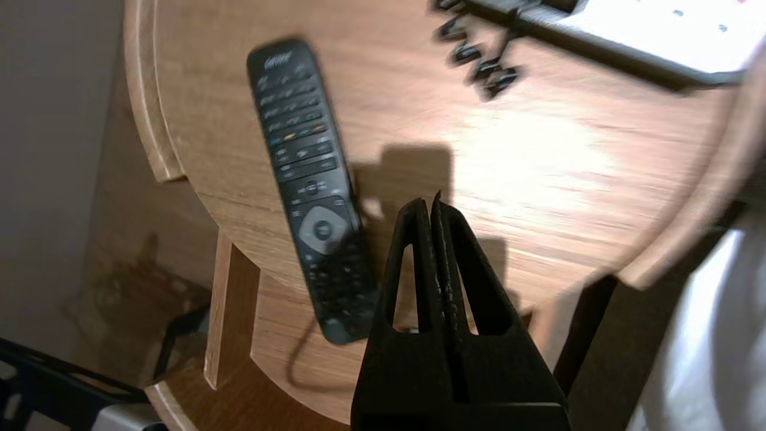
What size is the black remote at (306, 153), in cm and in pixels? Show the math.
Actual span ≈ 20.4 cm
Opposite edges: (275, 42), (358, 339)
Apparent span = √((358 - 275)² + (339 - 42)²) = 308 px
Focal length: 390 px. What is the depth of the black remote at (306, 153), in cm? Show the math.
Depth = focal length × actual span / apparent span = 390 × 20.4 / 308 = 25.8 cm
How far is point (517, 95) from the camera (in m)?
0.233
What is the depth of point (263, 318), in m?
0.394
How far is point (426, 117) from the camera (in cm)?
24.6
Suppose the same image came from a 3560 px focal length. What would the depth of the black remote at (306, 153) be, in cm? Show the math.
Depth = focal length × actual span / apparent span = 3560 × 20.4 / 308 = 235.8 cm
